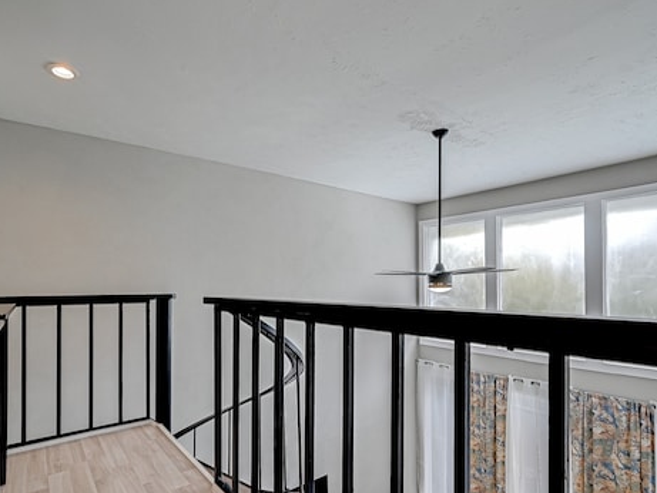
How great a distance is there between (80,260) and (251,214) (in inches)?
68.9

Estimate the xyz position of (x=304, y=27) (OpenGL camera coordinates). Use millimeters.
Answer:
(-127, 1051, -1986)

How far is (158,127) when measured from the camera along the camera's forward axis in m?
3.09

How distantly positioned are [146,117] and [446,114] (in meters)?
2.19

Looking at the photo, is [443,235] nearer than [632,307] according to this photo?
No

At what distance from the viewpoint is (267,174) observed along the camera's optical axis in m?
4.46

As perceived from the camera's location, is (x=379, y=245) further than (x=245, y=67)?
Yes

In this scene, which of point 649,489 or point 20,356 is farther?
point 649,489

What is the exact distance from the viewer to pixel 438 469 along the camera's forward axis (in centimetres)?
551

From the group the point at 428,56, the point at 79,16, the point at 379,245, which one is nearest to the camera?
the point at 79,16

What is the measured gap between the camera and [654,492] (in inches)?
149

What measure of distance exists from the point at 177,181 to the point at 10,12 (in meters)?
2.04

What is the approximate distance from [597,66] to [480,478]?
4.42 m

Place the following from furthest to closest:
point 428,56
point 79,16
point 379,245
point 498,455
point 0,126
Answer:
point 379,245 > point 498,455 > point 0,126 > point 428,56 > point 79,16

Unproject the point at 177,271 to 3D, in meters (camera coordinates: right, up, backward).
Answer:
(-1.40, -0.23, -3.64)

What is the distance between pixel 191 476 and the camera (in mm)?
1979

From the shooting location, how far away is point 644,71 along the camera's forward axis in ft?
8.51

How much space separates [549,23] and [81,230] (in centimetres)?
329

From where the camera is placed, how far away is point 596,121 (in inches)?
131

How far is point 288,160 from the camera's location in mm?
4063

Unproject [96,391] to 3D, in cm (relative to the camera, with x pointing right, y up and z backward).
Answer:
(-184, -114, -302)

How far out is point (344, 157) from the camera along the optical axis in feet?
13.2

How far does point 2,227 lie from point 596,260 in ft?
17.5
